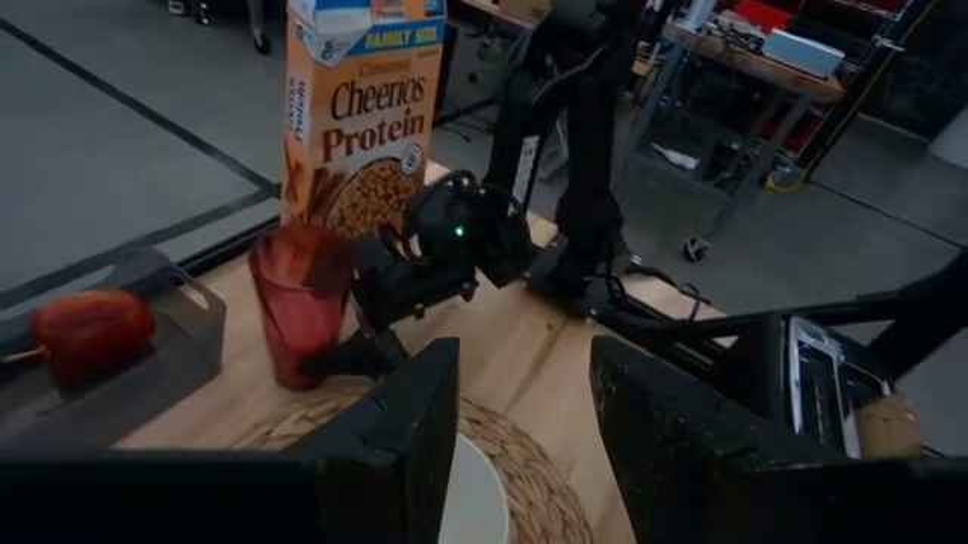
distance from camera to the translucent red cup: 46.9 cm
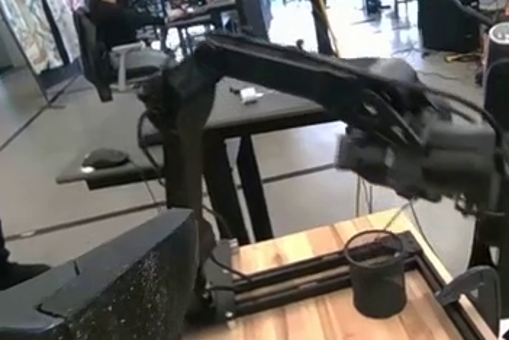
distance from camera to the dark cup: 69.8 cm
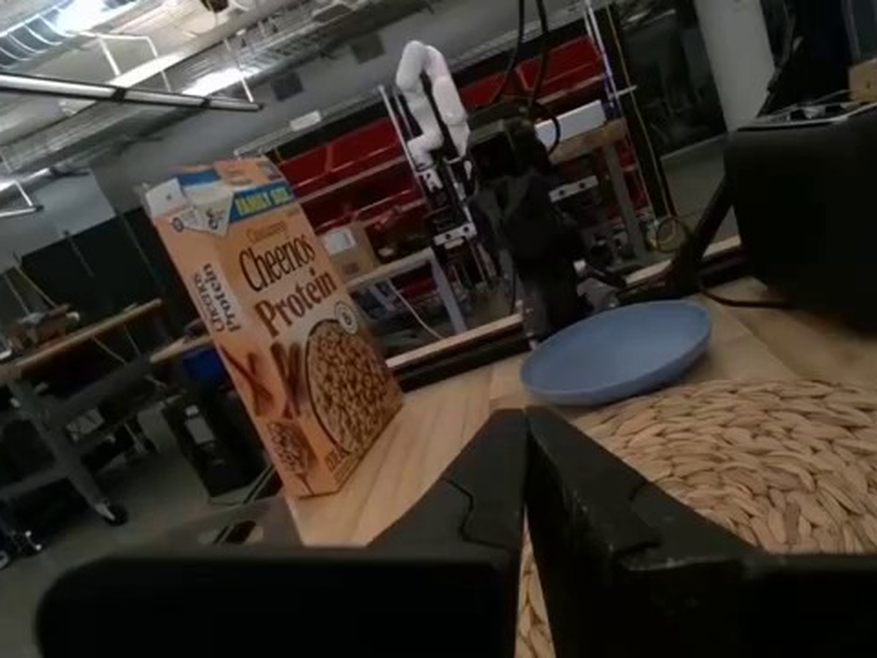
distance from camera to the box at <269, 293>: 58.7 cm
